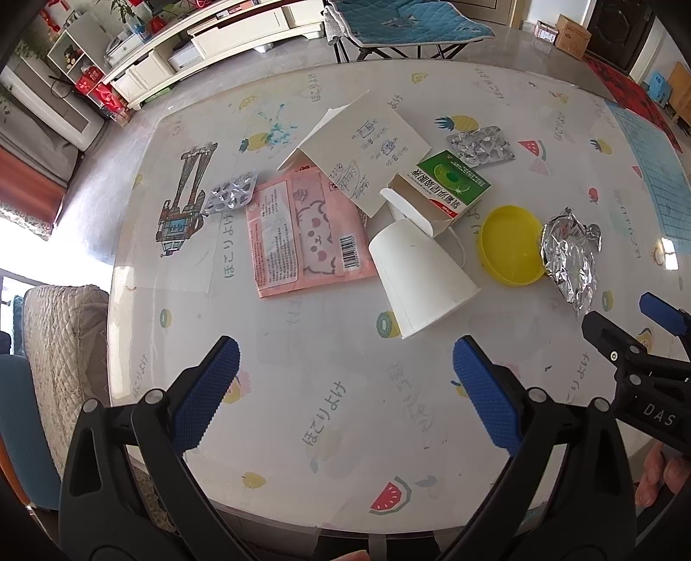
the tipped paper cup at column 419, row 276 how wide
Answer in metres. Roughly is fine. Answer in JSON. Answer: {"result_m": 0.06}
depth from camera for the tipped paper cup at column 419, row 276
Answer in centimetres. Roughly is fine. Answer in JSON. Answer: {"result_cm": 19}
